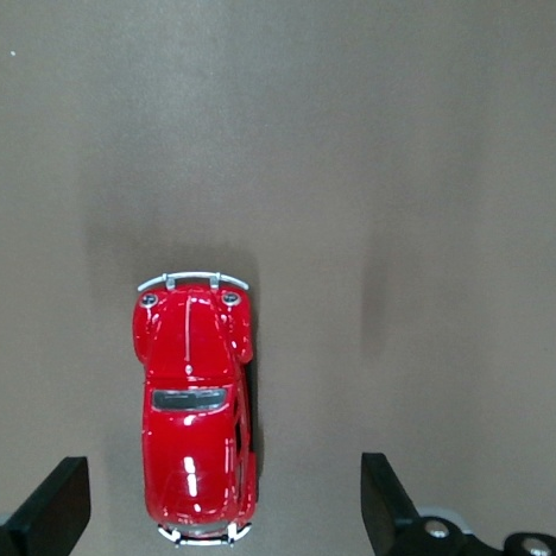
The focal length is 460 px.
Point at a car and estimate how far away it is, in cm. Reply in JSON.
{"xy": [190, 323], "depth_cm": 16.8}
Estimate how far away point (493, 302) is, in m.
0.190
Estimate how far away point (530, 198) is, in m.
0.183
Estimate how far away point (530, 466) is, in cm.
20.1
